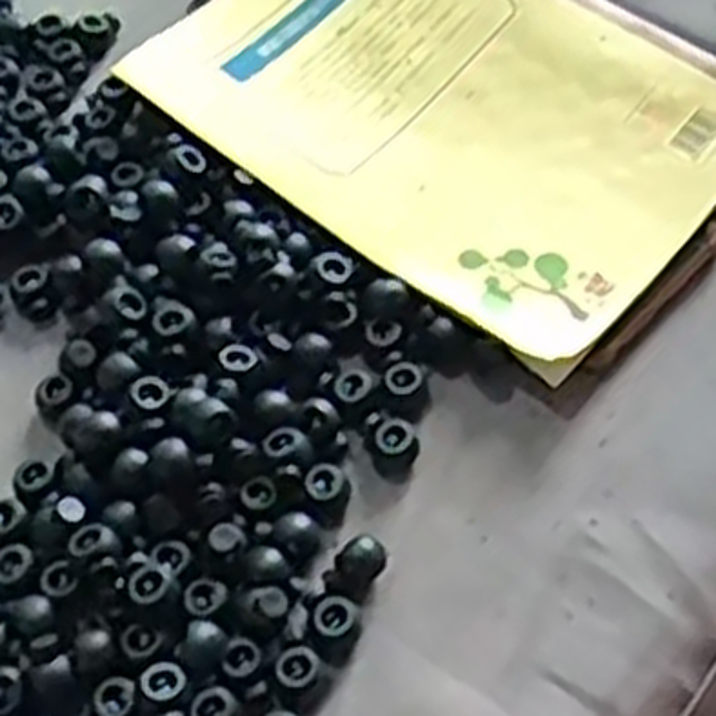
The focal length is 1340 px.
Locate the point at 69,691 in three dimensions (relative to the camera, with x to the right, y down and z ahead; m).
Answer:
(-0.080, 0.093, 0.385)

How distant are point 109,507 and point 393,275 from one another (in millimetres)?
119

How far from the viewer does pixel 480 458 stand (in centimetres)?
42.3

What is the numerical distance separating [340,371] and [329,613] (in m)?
0.084

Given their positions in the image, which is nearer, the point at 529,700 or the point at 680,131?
the point at 529,700

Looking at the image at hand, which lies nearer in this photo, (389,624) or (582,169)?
(389,624)

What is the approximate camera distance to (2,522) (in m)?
0.416

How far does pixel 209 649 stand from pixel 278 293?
0.120m

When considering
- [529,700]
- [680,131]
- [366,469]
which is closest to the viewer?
[529,700]

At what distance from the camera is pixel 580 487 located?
1.370 ft

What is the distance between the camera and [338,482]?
1.364 feet

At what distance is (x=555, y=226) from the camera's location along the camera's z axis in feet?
1.490

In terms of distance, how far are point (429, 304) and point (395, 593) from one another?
0.096 metres

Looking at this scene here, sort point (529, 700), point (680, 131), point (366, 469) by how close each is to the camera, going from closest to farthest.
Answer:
1. point (529, 700)
2. point (366, 469)
3. point (680, 131)

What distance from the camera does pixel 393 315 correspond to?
443 millimetres

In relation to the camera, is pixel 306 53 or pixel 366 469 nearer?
pixel 366 469

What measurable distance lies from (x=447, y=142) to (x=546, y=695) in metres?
0.198

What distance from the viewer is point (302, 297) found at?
44.5 cm

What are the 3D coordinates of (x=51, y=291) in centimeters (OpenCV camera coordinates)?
(-10.5, -2.3, 46.3)

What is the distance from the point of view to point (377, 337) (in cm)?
44.1

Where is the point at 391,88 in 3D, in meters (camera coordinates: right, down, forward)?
(0.013, -0.101, 0.495)

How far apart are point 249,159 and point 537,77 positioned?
11.1cm

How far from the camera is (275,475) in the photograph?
413mm
